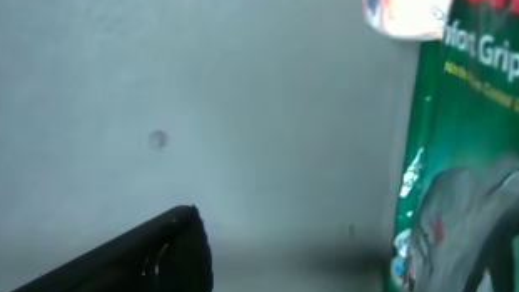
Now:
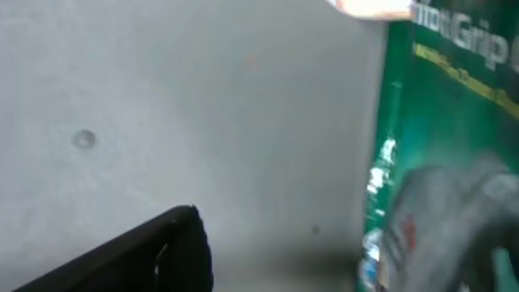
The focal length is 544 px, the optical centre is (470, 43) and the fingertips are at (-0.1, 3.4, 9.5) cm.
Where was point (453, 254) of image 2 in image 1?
[476, 243]
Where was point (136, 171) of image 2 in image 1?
[198, 168]
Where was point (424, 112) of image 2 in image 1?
[452, 121]
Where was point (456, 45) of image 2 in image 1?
[481, 62]
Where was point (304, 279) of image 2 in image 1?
[337, 276]
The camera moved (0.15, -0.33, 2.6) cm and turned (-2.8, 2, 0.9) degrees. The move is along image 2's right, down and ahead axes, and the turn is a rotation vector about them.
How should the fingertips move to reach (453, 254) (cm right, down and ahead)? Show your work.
Match in image 1: (476, 243)
Lens distortion: small
Without the rotation = (476, 243) rotated by (2.8, -2, -0.9) degrees = (460, 213)
Parallax in y = 213 - 254 = -41 px
Pixels from centre = 213 - 43 = 170 px
Depth = (focal length · move down - pixels from centre · move ahead) / parallax = (544 · (-0.33) - 170 · 2.6) / (-41) = (-179.52 - 442) / (-41) = -621.52 / (-41) = 15.2 cm
Right of the camera = (x - centre x) · depth / focal length = (453 - 470) · 15.2 / 544 = -0.5 cm
Down from the camera = (y - centre y) · depth / focal length = (254 - 43) · 15.2 / 544 = 5.9 cm
From the fingertips = (right, down, depth) - fingertips = (-0.5, 5.9, 15.2) - (-0.1, 3.4, 9.5) = (-0.4, 2.5, 5.7) cm
Between the fingers? no
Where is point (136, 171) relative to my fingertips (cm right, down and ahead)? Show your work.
Match in image 1: (198, 168)
Lens distortion: small
Without the rotation = (198, 168) rotated by (2.8, -2, -0.9) degrees = (179, 147)
Parallax in x = 179 - 136 = 43 px
Pixels from centre = 179 - 470 = -291 px
Depth = (focal length · move right - pixels from centre · move ahead) / parallax = (544 · 0.15 - (-291) · 2.6) / 43 = (81.6 - (-756.6)) / 43 = 838.2 / 43 = 19.5 cm
Right of the camera ≈ -12.1 cm
Down from the camera ≈ 4.7 cm
From the fingertips = (right, down, depth) - fingertips = (-12.1, 4.7, 19.5) - (-0.1, 3.4, 9.5) = (-12.0, 1.3, 10.0) cm
Between the fingers? no
